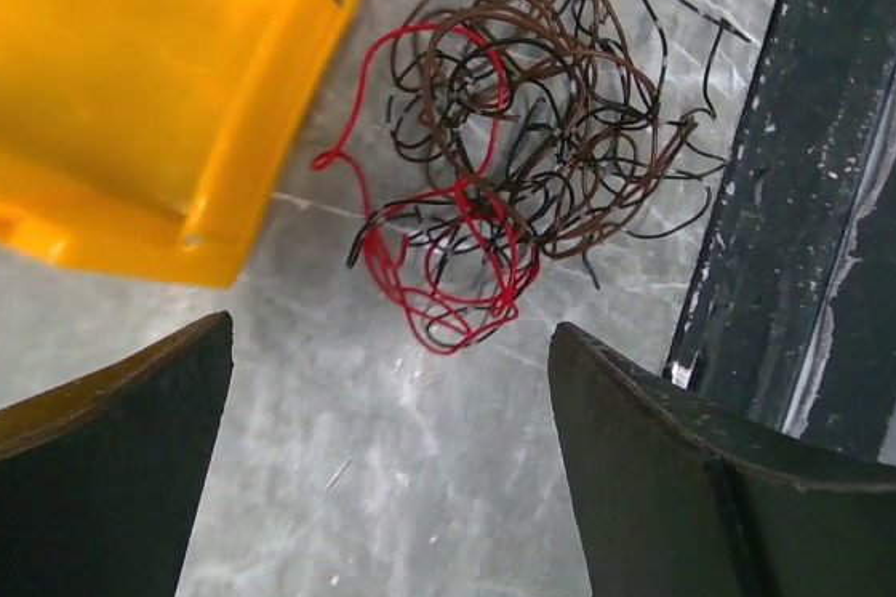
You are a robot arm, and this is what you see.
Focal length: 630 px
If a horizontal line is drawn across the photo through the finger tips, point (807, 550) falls below it.
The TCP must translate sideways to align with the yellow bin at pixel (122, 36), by 102 mm to the left.
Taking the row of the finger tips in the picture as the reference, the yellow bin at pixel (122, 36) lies above it.
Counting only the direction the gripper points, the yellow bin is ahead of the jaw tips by 124 mm.
